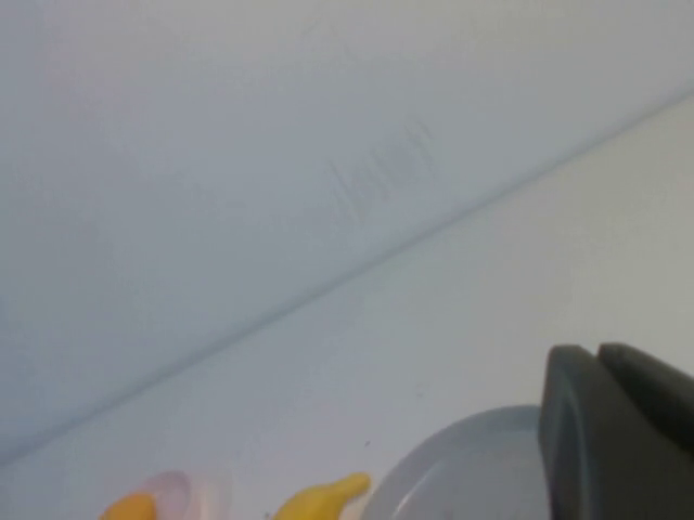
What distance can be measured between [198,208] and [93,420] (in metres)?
0.338

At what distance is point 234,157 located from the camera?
2.480ft

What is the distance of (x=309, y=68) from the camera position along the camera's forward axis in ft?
2.341

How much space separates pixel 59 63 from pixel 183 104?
0.133m

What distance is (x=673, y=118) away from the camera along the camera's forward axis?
2.251 feet

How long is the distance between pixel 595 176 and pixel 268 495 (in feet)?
1.471

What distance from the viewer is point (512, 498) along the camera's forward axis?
1.255 feet

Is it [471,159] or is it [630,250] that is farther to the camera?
[471,159]

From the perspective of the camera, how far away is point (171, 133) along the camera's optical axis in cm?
73.7

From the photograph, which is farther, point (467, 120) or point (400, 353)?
point (467, 120)

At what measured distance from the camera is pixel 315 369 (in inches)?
25.81

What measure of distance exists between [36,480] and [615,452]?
88.6 centimetres

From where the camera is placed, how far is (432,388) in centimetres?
51.8

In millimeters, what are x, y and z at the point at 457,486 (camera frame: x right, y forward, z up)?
(75, 414, -139)

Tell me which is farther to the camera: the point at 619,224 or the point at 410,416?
the point at 619,224

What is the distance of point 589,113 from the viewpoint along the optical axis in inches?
29.32

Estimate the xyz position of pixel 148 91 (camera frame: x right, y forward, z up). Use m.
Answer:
(-0.206, 0.713, 0.191)

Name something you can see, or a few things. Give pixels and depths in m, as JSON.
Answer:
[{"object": "grey plate", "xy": [455, 477], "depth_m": 0.421}]
